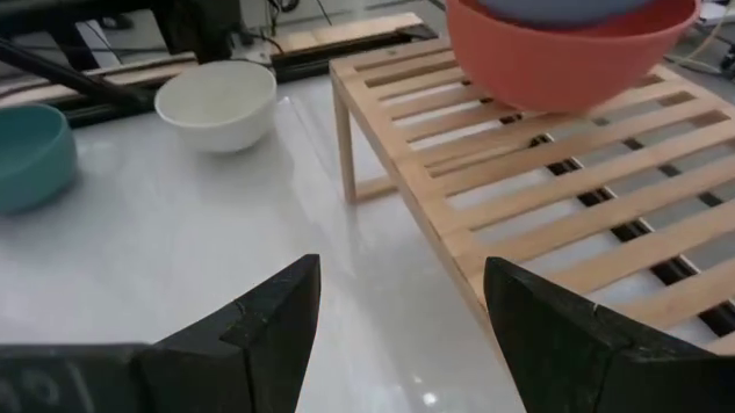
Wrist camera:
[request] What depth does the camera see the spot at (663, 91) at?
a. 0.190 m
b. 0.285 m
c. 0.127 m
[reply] b
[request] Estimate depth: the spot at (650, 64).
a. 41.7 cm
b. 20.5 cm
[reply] b
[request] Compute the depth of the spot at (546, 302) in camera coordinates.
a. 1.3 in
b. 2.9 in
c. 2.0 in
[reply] b
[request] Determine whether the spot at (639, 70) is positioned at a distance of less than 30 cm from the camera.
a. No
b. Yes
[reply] b
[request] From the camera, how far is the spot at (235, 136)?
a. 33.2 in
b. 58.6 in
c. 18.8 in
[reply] c
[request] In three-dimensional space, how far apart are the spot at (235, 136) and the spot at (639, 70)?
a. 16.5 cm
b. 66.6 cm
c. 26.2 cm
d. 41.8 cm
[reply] d
